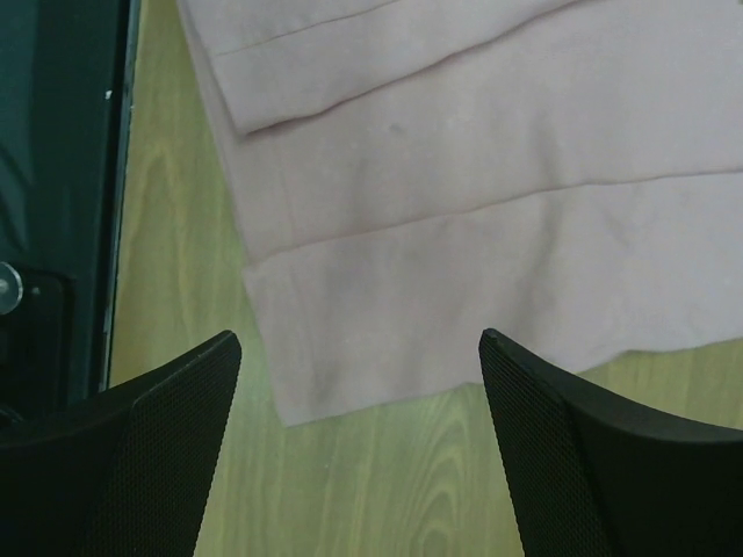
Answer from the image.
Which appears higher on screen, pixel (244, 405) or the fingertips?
the fingertips
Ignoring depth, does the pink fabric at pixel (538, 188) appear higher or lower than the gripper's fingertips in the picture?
higher
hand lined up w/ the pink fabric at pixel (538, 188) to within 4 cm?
no
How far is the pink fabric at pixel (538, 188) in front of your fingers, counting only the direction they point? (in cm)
approx. 10 cm
